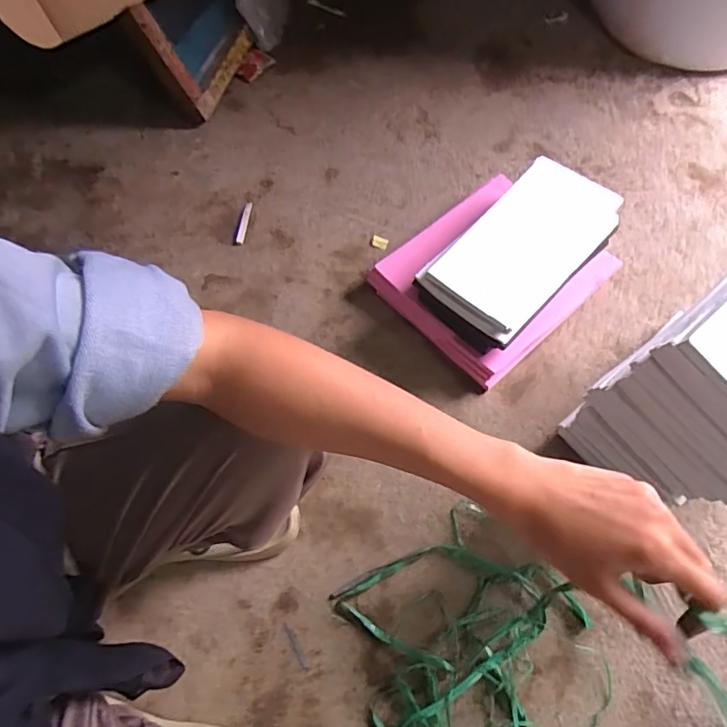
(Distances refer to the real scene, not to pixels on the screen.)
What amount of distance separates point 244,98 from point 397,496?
32.95 inches

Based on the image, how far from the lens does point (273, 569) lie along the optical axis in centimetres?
64.5

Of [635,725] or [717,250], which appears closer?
[635,725]

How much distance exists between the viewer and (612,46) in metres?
1.089

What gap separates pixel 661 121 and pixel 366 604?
40.81 inches

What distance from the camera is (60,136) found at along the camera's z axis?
37.66 inches

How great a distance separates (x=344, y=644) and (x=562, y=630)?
26.4cm

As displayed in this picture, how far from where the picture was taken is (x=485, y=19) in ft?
4.029

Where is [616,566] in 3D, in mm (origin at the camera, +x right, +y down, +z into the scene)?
(139, 112, 279)

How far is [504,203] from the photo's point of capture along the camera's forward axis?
2.474 ft

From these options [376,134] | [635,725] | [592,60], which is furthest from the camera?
[592,60]

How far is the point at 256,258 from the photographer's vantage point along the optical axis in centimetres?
85.1

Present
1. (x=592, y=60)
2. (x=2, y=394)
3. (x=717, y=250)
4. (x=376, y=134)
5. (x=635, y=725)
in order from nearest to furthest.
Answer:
1. (x=2, y=394)
2. (x=635, y=725)
3. (x=717, y=250)
4. (x=376, y=134)
5. (x=592, y=60)

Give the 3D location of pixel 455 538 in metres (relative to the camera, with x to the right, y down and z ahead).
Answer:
(0.119, 0.228, 0.660)

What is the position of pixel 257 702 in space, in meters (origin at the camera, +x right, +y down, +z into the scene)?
(-0.122, 0.389, 0.582)

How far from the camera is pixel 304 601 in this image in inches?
24.70

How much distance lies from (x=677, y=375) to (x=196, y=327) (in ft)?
1.322

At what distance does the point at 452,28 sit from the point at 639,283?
849 millimetres

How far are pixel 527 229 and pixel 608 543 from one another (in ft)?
1.867

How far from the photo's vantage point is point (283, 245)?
2.872 feet

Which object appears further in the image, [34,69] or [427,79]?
[427,79]

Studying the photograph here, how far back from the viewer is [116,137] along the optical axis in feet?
3.179

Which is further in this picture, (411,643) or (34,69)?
(34,69)
